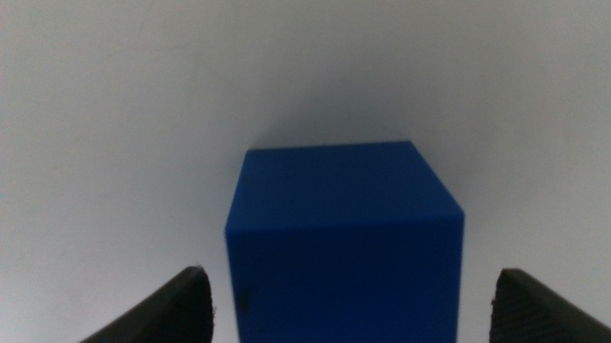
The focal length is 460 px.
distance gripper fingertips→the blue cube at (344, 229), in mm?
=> About 34 mm
